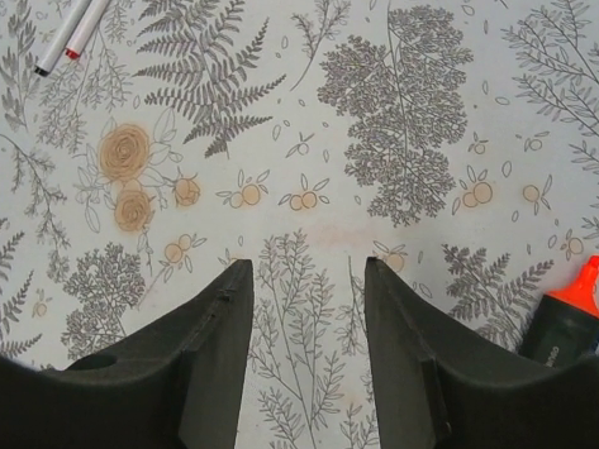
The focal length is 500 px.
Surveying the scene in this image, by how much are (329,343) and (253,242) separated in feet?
0.239

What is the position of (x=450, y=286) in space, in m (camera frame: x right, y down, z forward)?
(0.079, 0.032, 0.258)

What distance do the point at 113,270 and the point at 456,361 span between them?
28.3 centimetres

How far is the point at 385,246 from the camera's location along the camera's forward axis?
27.1cm

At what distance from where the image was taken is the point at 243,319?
12.9cm

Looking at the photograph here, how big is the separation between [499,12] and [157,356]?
275 mm

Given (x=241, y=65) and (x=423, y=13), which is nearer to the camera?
(x=423, y=13)

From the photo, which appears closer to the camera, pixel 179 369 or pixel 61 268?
pixel 179 369

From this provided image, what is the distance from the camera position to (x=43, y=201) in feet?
1.131

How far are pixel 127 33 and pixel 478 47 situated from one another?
0.776 feet

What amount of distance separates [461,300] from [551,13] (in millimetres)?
166

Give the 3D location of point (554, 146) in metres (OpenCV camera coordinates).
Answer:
(0.133, -0.041, 0.254)

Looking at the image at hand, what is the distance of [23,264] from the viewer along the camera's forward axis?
341 millimetres

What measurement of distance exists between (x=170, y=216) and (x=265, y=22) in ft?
0.455

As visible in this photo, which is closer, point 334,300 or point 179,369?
point 179,369

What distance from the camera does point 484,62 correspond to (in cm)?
27.1

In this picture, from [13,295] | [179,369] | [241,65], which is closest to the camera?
[179,369]

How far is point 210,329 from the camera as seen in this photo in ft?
0.302

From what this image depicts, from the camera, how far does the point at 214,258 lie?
0.300m

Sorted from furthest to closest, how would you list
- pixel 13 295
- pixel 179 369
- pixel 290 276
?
pixel 13 295 > pixel 290 276 > pixel 179 369

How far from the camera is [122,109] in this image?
1.110ft

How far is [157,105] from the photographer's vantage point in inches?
13.00

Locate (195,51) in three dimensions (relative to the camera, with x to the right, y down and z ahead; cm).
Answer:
(-6.9, -11.5, 32.9)
